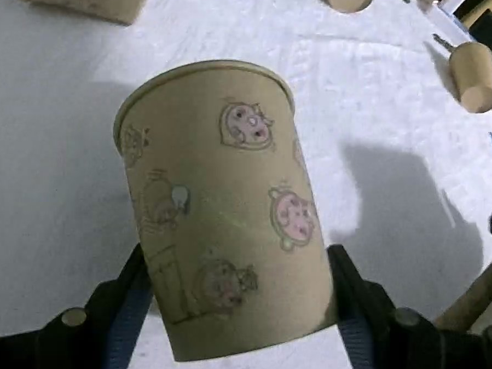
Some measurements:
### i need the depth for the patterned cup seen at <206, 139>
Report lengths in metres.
Approx. 0.093m.

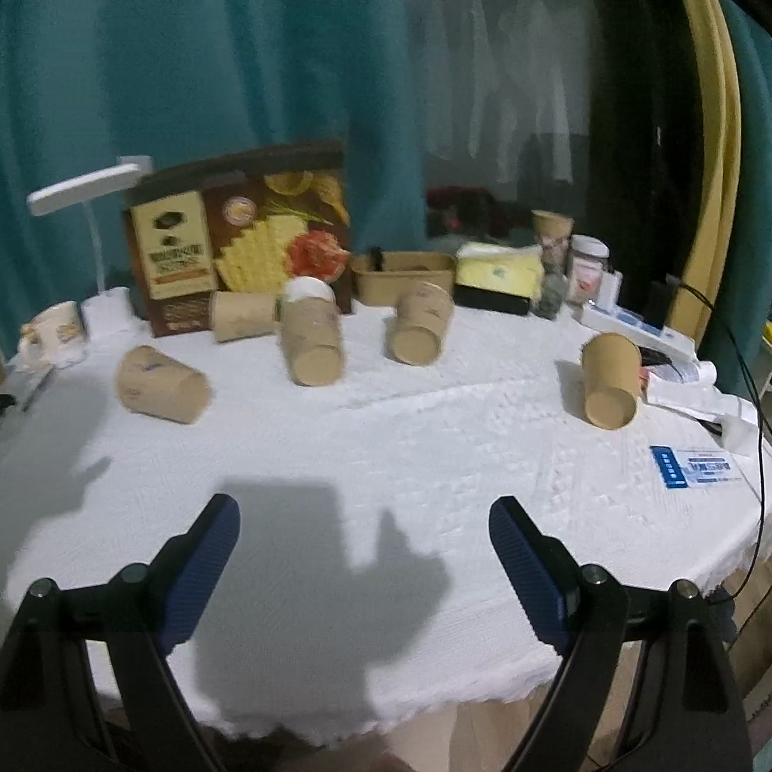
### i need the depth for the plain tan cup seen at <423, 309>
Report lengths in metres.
Approx. 0.386m.

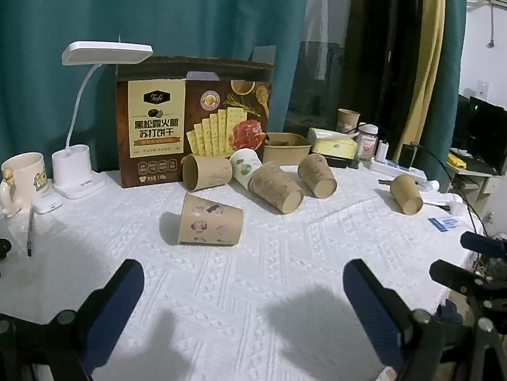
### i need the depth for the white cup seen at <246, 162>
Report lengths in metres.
Approx. 0.526m.

